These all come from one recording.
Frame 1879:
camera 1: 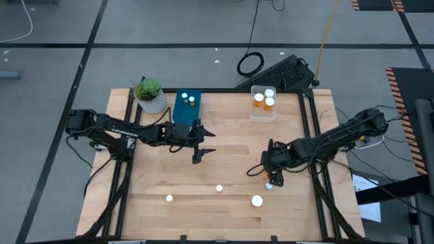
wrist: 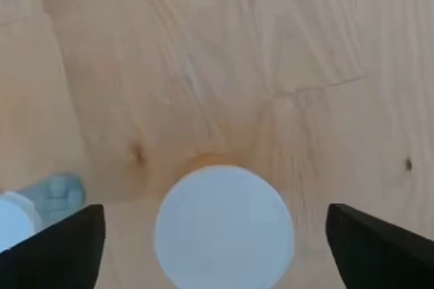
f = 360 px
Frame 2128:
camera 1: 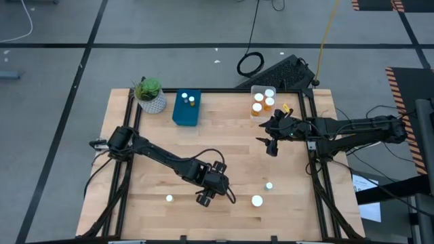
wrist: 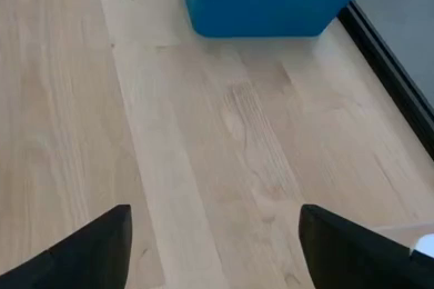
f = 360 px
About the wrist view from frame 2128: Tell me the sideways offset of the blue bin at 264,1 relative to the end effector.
Right 8 centimetres.
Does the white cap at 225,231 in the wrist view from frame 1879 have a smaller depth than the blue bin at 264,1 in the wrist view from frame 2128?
Yes.
